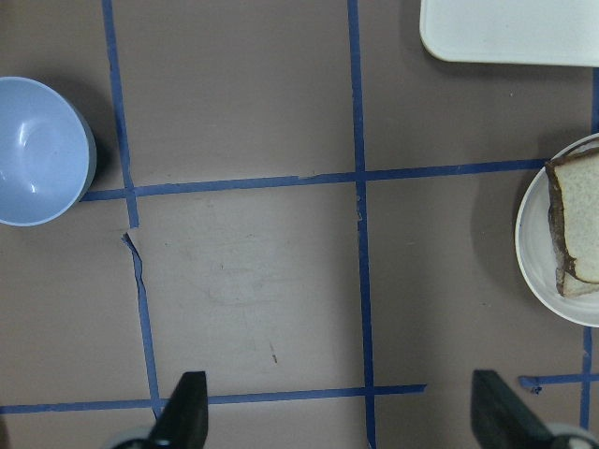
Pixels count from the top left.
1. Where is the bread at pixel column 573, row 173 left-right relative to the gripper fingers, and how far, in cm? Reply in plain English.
The left/right gap between the gripper fingers and the bread at pixel column 573, row 173 measures 23.3 cm right.
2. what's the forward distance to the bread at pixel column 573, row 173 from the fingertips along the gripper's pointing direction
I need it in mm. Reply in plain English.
The forward distance from the fingertips along the approach axis to the bread at pixel column 573, row 173 is 247 mm.
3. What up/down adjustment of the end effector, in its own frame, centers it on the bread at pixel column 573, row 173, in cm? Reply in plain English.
The gripper's vertical error to the bread at pixel column 573, row 173, expressed in its own frame, is 7.8 cm up.
